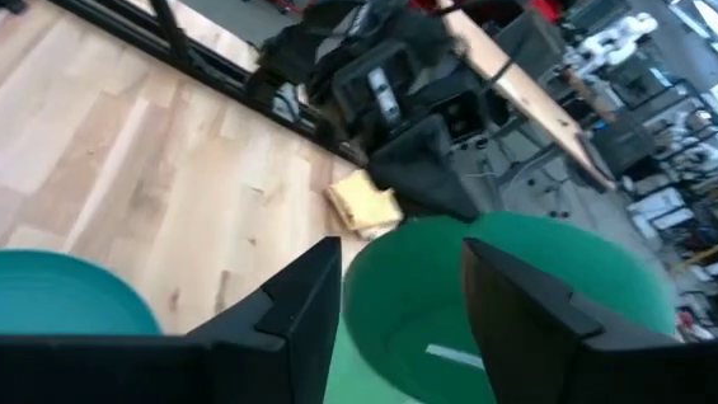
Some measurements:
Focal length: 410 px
The planar move that aligns the end effector with the teal plate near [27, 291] is 32.9 centimetres left and 18.1 centimetres down.
The along-axis distance from the fingertips to the teal plate works out to 22.6 centimetres.
